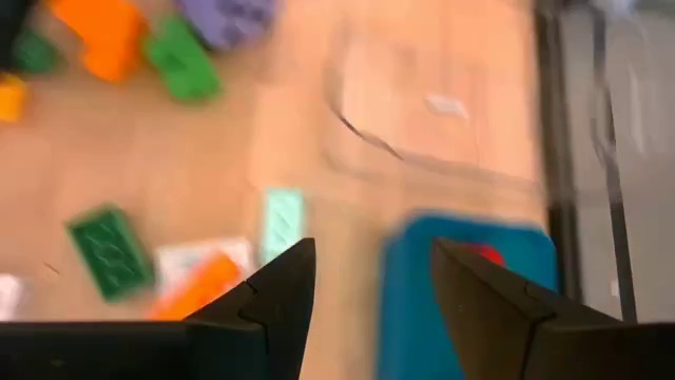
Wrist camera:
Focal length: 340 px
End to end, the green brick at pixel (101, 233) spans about 6.2 cm.
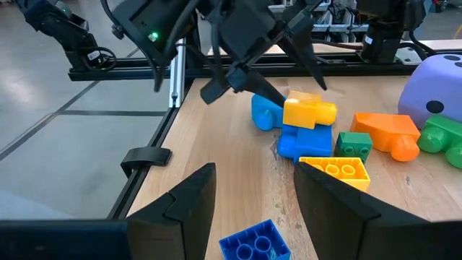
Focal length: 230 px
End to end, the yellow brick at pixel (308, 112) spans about 5.9 cm.
